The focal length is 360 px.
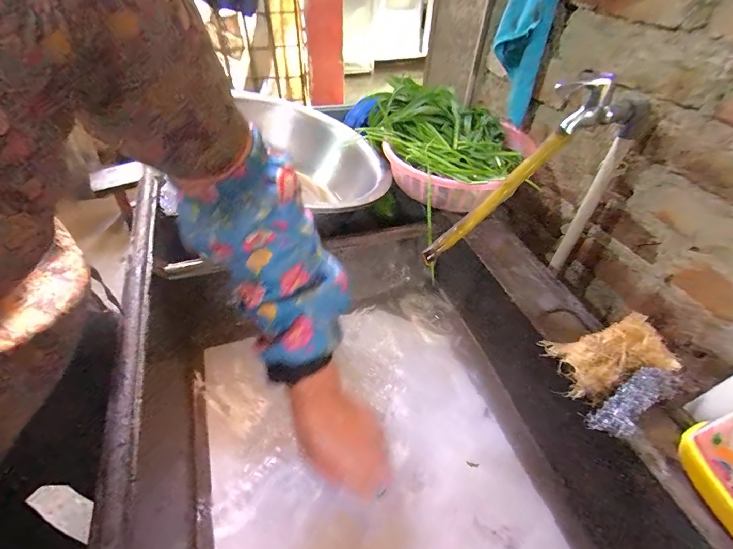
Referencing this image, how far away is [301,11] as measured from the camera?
5.884 ft

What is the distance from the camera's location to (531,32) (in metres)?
0.55

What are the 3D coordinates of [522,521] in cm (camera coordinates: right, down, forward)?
(19.0, 30.3, 43.9)

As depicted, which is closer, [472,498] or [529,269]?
[472,498]

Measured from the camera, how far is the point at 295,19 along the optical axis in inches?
71.66

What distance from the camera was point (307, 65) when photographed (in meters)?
1.96

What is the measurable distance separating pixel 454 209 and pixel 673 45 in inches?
13.28

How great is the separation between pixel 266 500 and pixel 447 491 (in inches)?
8.98

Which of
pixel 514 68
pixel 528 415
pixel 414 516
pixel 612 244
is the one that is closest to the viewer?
pixel 414 516

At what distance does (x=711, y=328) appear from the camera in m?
0.47

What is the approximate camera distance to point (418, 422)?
0.51 metres

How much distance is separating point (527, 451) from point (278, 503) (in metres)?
0.33

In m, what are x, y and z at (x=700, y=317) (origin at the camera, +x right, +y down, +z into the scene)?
(0.445, 0.057, 0.477)

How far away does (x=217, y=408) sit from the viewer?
50.9 cm

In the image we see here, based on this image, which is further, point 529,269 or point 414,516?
point 529,269

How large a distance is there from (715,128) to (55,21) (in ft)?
1.98

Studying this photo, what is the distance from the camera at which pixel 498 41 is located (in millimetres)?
622

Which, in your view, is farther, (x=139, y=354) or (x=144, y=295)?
(x=144, y=295)

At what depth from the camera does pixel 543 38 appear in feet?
1.80

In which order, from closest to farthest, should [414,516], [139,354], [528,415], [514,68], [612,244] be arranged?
[139,354] < [414,516] < [528,415] < [612,244] < [514,68]

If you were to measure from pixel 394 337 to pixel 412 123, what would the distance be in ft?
1.25

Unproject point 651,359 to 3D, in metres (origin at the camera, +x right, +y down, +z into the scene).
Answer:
(0.304, 0.091, 0.382)

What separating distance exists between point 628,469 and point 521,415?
12.9 centimetres
